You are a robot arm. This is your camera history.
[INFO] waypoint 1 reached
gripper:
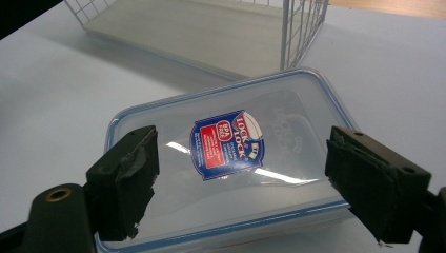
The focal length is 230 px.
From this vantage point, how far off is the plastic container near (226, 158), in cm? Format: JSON {"result_cm": 16.5}
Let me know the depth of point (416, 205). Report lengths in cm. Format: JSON {"result_cm": 6.6}
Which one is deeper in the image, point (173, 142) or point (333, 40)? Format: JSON {"result": "point (333, 40)"}
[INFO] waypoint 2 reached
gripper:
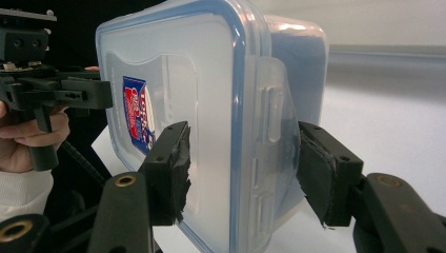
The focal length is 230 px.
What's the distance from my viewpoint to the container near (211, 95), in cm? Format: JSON {"result_cm": 9.2}
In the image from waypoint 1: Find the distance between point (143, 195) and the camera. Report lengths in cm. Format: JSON {"result_cm": 8.3}
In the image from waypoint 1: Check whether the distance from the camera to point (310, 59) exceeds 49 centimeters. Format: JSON {"result": false}
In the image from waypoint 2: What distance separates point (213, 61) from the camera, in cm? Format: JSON {"result_cm": 8.7}
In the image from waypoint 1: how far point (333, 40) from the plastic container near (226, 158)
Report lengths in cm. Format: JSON {"result_cm": 25.4}
